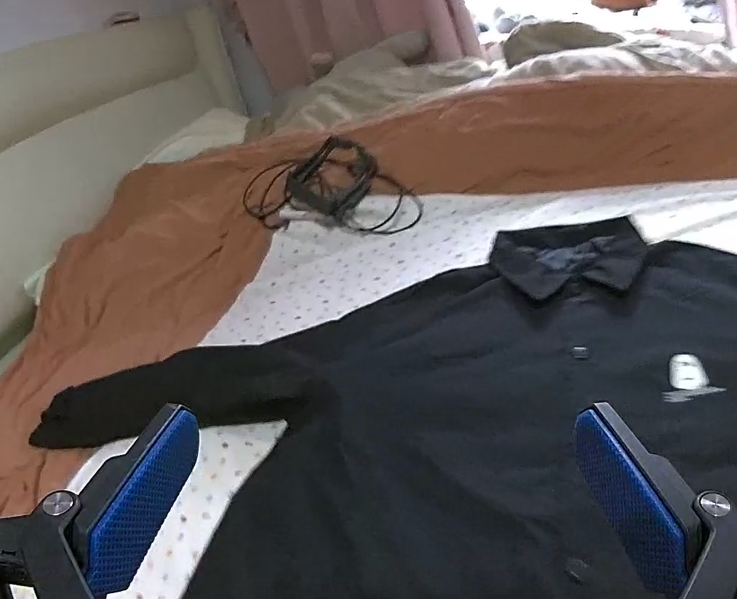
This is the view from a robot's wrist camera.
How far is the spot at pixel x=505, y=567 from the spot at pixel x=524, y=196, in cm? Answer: Approx. 59.1 cm
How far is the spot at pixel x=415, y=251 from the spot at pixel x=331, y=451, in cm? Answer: Approx. 36.3 cm
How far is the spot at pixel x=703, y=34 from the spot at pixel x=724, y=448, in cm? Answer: Approx. 158.8 cm
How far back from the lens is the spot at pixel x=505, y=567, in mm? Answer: Approx. 231 mm
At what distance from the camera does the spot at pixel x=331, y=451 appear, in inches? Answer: Approx. 13.8 in
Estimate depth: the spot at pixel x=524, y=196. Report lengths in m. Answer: Approx. 0.688 m
